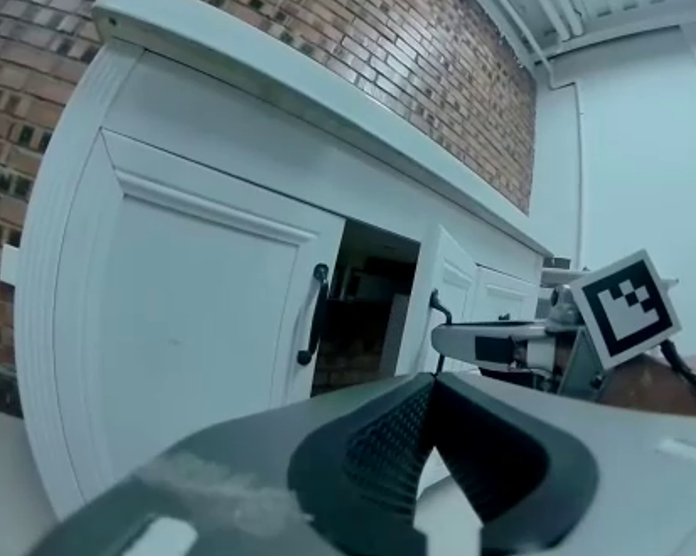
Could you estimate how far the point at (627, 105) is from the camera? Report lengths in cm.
70.4
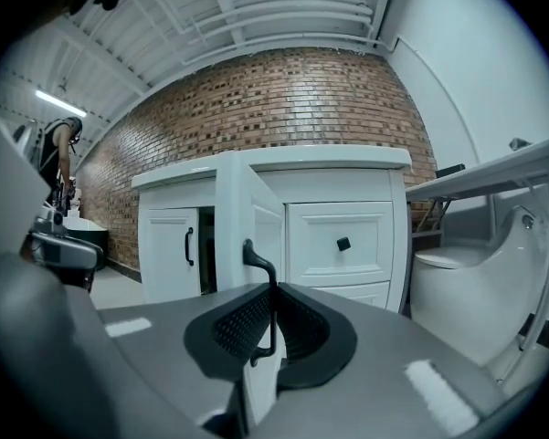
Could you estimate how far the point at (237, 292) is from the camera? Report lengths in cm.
8.5
